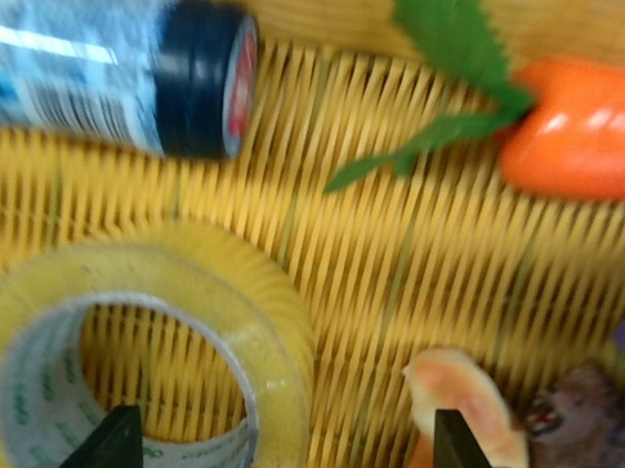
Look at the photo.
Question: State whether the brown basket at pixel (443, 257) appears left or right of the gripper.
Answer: right

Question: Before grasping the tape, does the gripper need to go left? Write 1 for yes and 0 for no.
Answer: 1

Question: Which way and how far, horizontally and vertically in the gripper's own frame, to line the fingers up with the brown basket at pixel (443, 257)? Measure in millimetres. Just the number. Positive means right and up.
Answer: 55, 50

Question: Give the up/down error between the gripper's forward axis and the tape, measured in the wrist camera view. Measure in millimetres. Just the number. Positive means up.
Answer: 6

